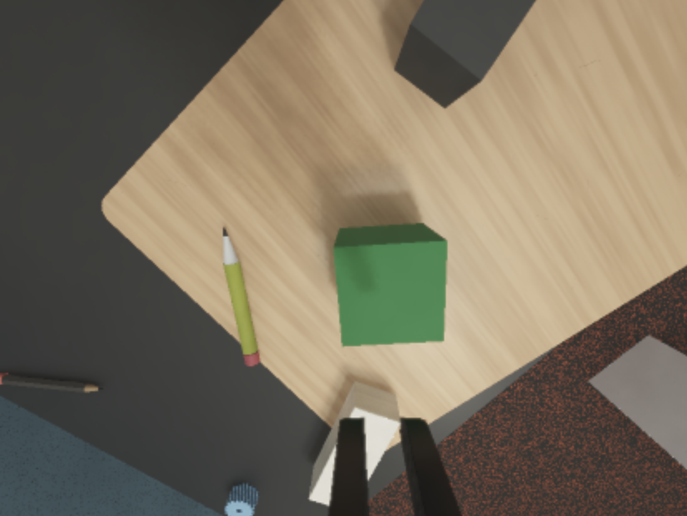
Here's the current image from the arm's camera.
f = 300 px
depth of the pencil at (44, 383)
(in cm) Round it. Just the number.
Answer:
25
From the spot at (501, 403), how far is the marker at (240, 302) in cm? Round it. Just the number.
Answer:
132
Where along the depth axis is the gear at (242, 501), counting from the camera in cm? Round it. Just the number.
Answer:
26
Work out which of the block at (378, 433) and the cube at (391, 283) is closer to the camera.
Answer:
cube
Depth reading at the marker at (240, 302) in cm? Round it. Just the number.
Answer:
22
